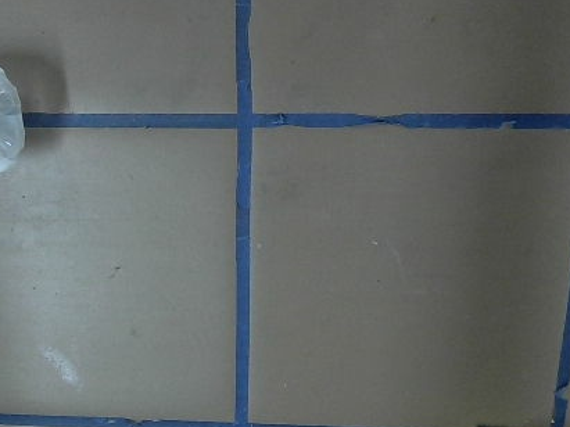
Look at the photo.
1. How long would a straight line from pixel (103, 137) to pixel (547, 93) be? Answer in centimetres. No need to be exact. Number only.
30
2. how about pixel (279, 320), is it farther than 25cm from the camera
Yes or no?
yes
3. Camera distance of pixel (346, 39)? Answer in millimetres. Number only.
435
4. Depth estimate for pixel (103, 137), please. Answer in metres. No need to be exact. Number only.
0.45
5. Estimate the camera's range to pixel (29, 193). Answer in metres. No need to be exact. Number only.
0.45
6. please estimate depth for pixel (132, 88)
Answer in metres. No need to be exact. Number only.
0.44
